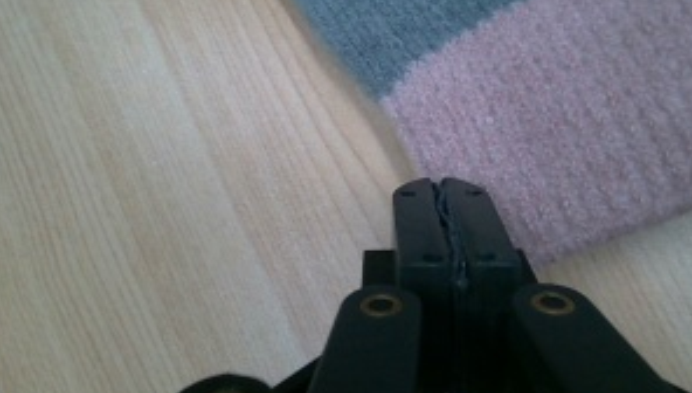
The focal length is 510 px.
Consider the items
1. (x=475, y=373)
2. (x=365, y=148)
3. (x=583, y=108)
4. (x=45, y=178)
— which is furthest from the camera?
(x=45, y=178)

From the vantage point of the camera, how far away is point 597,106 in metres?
0.10

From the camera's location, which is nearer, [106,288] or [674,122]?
[674,122]

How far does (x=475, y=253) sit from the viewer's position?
75 millimetres

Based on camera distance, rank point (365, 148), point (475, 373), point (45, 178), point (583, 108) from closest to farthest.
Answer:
point (475, 373), point (583, 108), point (365, 148), point (45, 178)

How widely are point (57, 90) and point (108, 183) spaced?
0.03 m

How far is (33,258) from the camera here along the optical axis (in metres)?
0.14

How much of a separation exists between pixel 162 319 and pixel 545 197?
9.5 centimetres

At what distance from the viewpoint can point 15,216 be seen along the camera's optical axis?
0.463ft

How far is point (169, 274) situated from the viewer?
0.425 ft

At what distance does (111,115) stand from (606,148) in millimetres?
119

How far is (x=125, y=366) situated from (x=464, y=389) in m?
0.09

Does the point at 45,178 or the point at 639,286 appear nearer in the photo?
the point at 639,286

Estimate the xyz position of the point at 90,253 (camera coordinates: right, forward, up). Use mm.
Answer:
(-64, 135, -14)

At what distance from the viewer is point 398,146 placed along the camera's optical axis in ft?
0.39

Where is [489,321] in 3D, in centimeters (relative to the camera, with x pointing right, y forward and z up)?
(2.2, 7.4, -1.9)

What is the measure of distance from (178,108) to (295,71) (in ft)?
0.10

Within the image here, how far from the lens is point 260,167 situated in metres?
0.12

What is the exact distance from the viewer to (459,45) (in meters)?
0.11

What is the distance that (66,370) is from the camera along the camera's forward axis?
5.32 inches

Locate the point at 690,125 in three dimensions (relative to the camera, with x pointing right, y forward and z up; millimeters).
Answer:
(67, 92, 14)

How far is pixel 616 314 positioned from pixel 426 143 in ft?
0.18
